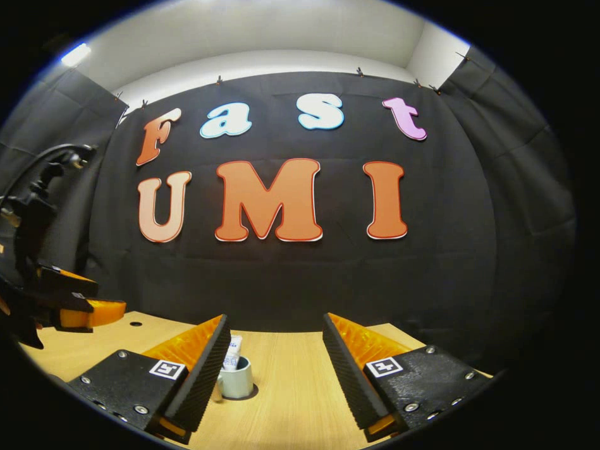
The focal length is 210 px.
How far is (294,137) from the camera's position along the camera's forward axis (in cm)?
62.2

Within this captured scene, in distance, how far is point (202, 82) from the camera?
2.398 feet

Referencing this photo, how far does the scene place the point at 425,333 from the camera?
55.8cm

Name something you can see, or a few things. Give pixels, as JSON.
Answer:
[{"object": "cup", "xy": [237, 380]}]

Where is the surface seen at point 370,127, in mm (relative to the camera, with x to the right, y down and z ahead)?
(267, -400, 629)

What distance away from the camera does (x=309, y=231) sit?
1.917 ft

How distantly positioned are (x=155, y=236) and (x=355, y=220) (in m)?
0.695

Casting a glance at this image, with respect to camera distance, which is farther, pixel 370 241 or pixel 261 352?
pixel 370 241

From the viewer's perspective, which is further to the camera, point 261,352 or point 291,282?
point 291,282

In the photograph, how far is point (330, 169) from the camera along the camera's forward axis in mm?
603

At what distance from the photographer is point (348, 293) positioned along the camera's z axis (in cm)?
58.2

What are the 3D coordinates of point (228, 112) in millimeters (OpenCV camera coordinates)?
(-268, -519, 658)

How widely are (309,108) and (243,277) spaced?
2.351 ft

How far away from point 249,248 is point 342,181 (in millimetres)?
367

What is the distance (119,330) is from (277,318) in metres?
0.551

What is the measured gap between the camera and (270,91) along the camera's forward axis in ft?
2.201

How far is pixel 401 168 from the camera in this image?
60.8 cm
